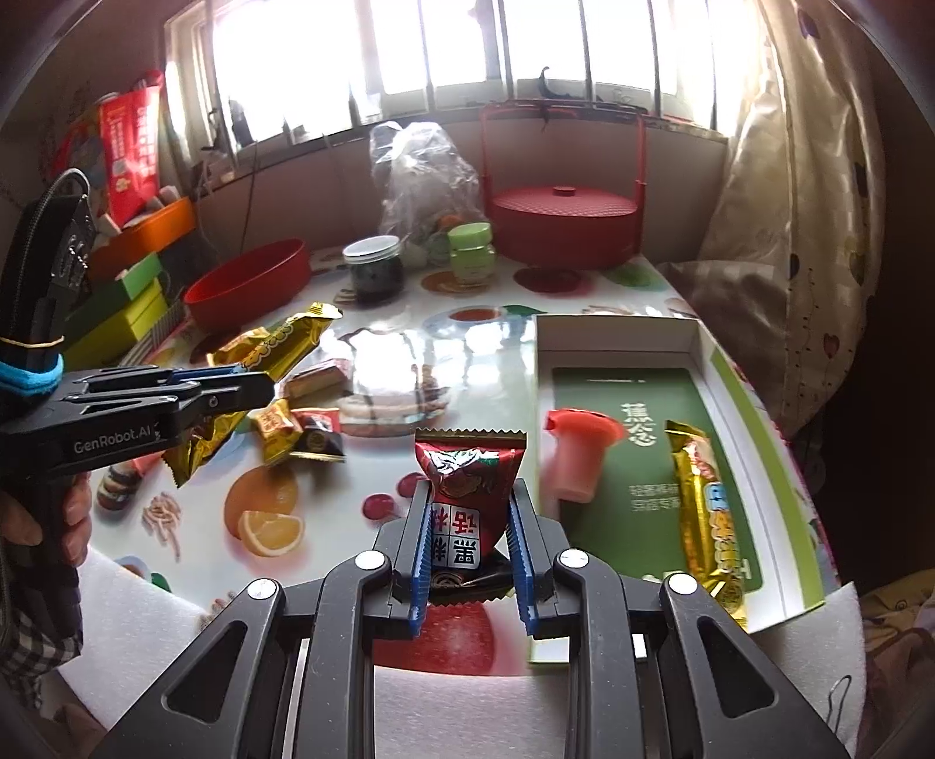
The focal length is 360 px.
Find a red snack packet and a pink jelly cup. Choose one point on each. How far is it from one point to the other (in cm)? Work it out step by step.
Red snack packet: pixel (472, 467), depth ≈ 11.0 cm
Pink jelly cup: pixel (582, 433), depth ≈ 18.8 cm
Gap across the image ≈ 6.1 cm
Depth gap = 18.8 − 11.0 = 7.8 cm
Distance = √(gap across the image² + depth gap²) = √(6.1² + 7.8²) = 9.9 cm
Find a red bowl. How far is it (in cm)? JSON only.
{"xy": [261, 280], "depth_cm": 40.6}
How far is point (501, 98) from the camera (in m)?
0.475
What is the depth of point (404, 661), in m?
0.140
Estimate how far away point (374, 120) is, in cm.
50.0
